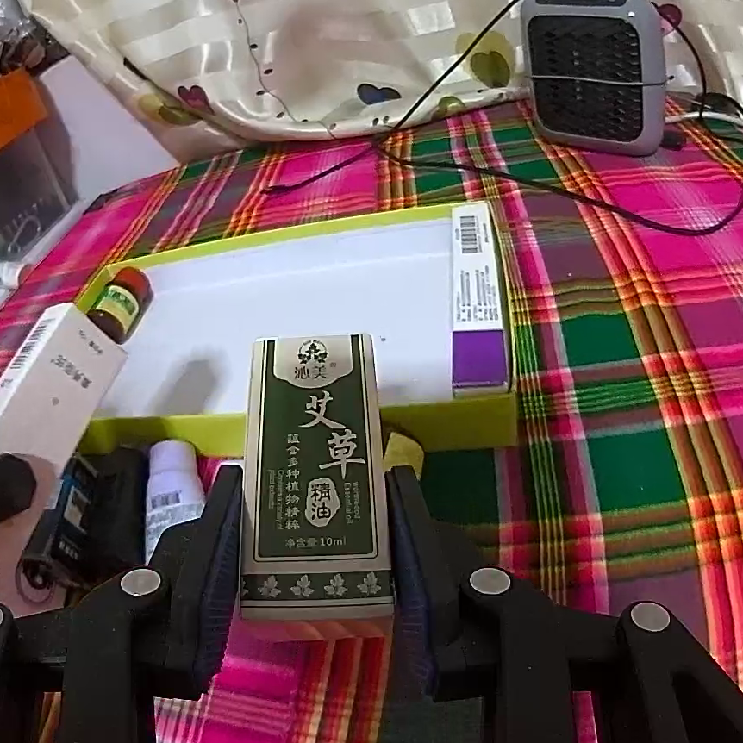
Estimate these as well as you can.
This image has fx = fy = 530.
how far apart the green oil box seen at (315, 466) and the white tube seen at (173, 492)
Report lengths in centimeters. 13.1 centimeters
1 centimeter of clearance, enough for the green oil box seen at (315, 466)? No
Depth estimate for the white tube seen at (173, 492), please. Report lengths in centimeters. 21.8 centimeters
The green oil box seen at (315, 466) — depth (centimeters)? 11.1 centimeters
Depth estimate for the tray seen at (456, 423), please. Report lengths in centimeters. 20.1 centimeters
